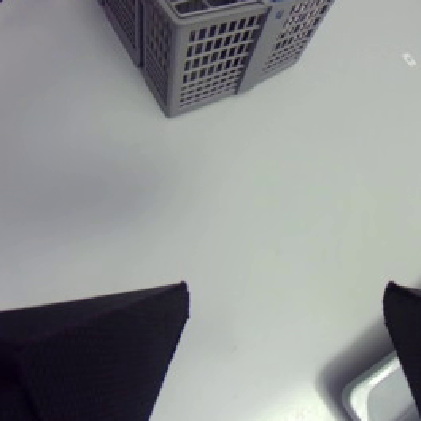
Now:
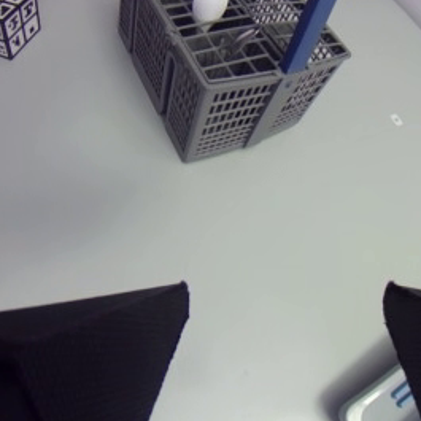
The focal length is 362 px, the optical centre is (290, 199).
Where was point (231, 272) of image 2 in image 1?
[219, 235]
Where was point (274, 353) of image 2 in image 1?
[269, 327]
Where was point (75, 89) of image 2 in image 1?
[50, 46]
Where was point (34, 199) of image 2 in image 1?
[6, 167]
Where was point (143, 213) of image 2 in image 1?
[121, 173]
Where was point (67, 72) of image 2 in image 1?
[42, 29]
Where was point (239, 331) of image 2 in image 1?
[229, 302]
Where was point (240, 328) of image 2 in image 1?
[231, 299]
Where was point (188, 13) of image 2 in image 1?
out of view
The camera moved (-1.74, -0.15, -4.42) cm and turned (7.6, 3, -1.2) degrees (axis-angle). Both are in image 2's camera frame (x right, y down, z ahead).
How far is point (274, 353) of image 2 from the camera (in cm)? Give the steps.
In image 1: (269, 327)
Lens distortion: too large to triangulate
Estimated depth ≈ 29.3 cm
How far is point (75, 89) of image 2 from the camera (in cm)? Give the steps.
In image 1: (50, 46)
Lens distortion: too large to triangulate
Estimated depth ≈ 31.8 cm
